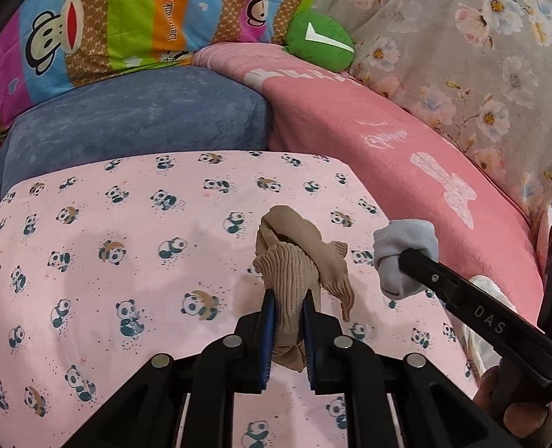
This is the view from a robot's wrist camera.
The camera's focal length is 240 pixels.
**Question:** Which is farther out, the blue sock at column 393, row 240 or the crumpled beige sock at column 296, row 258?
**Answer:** The blue sock.

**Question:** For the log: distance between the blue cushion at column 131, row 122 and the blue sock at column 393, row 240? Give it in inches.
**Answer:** 19.2 inches.

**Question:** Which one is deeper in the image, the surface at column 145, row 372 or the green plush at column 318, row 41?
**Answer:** The green plush at column 318, row 41.

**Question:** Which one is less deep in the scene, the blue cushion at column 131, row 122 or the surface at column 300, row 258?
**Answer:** The surface at column 300, row 258.

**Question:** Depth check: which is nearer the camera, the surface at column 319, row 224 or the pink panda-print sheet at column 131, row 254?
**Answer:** The pink panda-print sheet at column 131, row 254.

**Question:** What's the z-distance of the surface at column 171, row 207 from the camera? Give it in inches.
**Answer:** 10.5 inches.

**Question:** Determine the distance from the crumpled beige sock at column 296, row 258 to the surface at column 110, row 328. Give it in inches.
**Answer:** 7.2 inches.

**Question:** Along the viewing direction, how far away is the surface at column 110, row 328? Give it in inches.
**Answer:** 6.4 inches.

